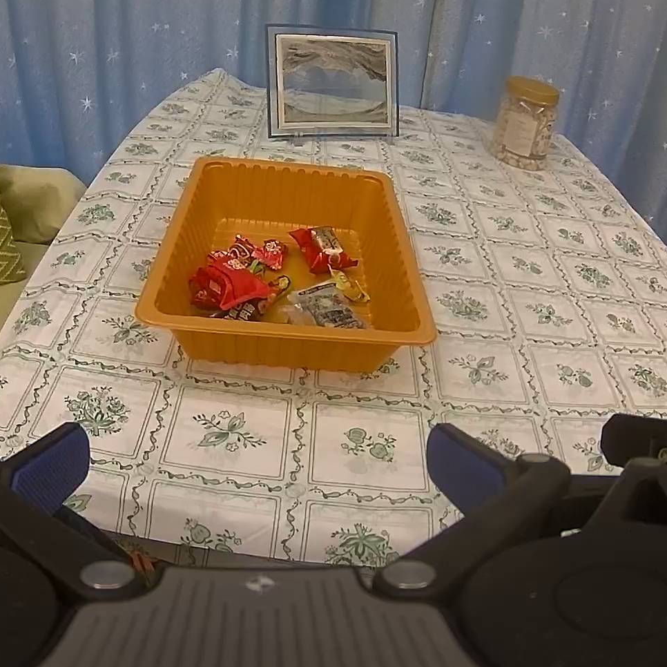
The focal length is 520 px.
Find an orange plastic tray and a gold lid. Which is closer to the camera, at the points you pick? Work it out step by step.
Orange plastic tray: pixel (258, 200), depth ~ 56.5 cm
Gold lid: pixel (523, 88), depth ~ 69.9 cm
Comparison: 56.5 < 69.9
Closer to the camera: orange plastic tray
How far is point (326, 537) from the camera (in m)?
0.30
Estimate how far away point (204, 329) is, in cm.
35.2
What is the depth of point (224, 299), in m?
0.41
